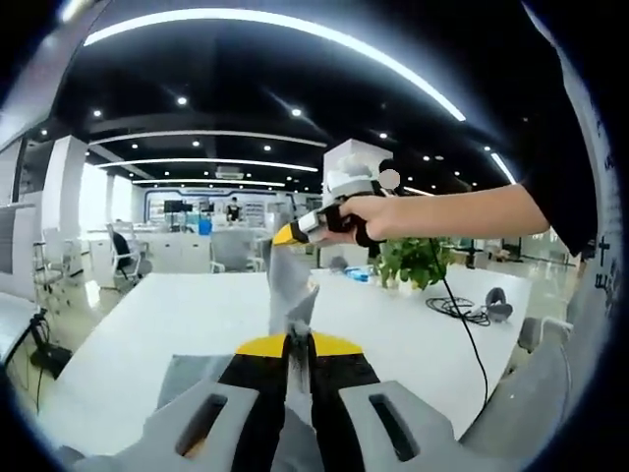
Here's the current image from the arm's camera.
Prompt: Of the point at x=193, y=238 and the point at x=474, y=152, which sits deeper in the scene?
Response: point at x=474, y=152

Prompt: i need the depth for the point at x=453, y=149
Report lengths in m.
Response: 3.37

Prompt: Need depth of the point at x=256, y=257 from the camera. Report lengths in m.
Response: 2.69

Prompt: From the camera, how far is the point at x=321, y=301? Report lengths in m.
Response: 0.81

